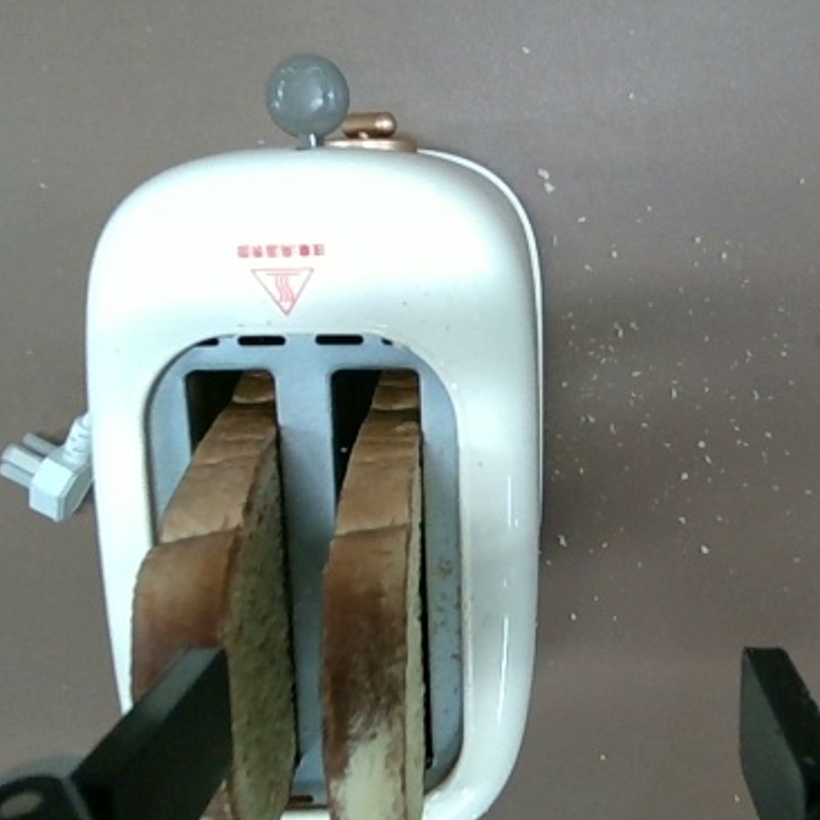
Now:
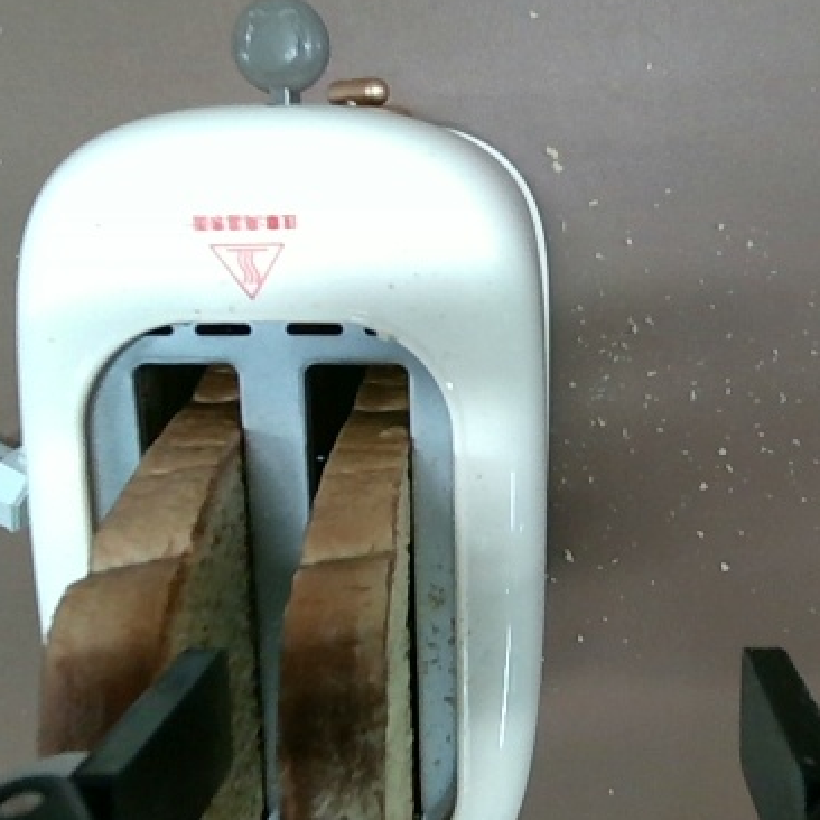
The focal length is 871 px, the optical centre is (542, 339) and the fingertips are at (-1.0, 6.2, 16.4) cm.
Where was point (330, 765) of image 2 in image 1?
[362, 691]
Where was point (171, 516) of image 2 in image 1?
[225, 497]
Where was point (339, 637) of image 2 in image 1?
[368, 590]
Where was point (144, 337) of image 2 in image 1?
[194, 348]
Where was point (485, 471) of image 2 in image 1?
[485, 460]
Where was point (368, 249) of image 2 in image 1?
[385, 272]
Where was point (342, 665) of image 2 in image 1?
[371, 613]
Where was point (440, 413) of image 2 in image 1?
[446, 410]
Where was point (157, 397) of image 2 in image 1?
[201, 399]
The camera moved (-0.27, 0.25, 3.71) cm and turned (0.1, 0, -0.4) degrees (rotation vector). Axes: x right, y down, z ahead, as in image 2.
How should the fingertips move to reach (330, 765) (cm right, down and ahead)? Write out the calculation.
Match in image 1: (362, 691)
Lens distortion: small
With the camera's turn undone = (362, 691) rotated by (-0.1, 0, 0.4) degrees = (359, 692)
Parallax in y = 692 - 765 = -73 px
Pixels from centre = 692 - 339 = 353 px
Depth = (focal length · move down - pixels from centre · move ahead) / parallax = (871 · 0.25 - 353 · 3.71) / (-73) = (217.75 - 1309.63) / (-73) = -1091.88 / (-73) = 15.0 cm
Right of the camera = (x - centre x) · depth / focal length = (330 - 542) · 15.0 / 871 = -3.7 cm
Down from the camera = (y - centre y) · depth / focal length = (765 - 339) · 15.0 / 871 = 7.3 cm
From the fingertips = (right, down, depth) - fingertips = (-3.7, 7.3, 15.0) - (-1.0, 6.2, 16.4) = (-2.7, 1.1, -1.4) cm
Is that point where the fingertips would close? maybe
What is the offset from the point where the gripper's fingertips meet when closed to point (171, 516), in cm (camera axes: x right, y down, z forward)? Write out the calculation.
Match in image 1: (225, 497)
Lens distortion: small
With the camera's turn undone = (225, 497) rotated by (-0.1, 0, 0.4) degrees = (224, 496)
Parallax in x = 224 - 171 = 53 px
Pixels from centre = 224 - 542 = -318 px
Depth = (focal length · move right - pixels from centre · move ahead) / parallax = (871 · (-0.27) - (-318) · 3.71) / 53 = (-235.17 - (-1179.78)) / 53 = 944.61 / 53 = 17.8 cm
Right of the camera = (x - centre x) · depth / focal length = (171 - 542) · 17.8 / 871 = -7.6 cm
Down from the camera = (y - centre y) · depth / focal length = (516 - 339) · 17.8 / 871 = 3.6 cm
From the fingertips = (right, down, depth) - fingertips = (-7.6, 3.6, 17.8) - (-1.0, 6.2, 16.4) = (-6.6, -2.6, 1.4) cm
Is that point where the fingertips would close? no
